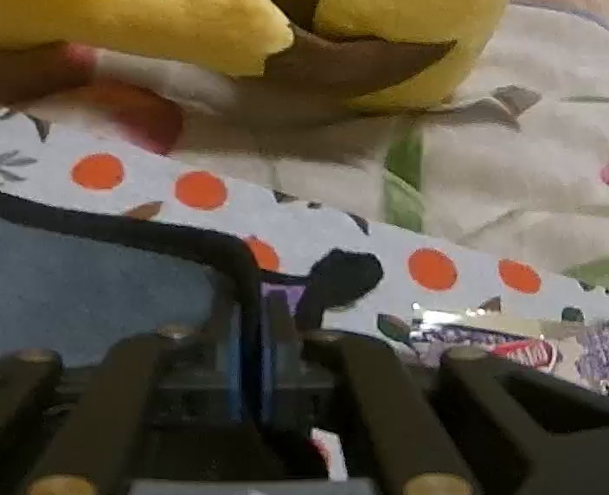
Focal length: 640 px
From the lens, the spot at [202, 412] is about 3.8 in away.
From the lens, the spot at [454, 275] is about 9.9 in away.
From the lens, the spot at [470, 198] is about 13.0 in away.
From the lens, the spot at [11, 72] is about 11.9 in away.
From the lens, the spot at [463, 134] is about 14.6 in away.
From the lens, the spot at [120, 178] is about 9.7 in away.
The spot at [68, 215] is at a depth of 7.3 in.
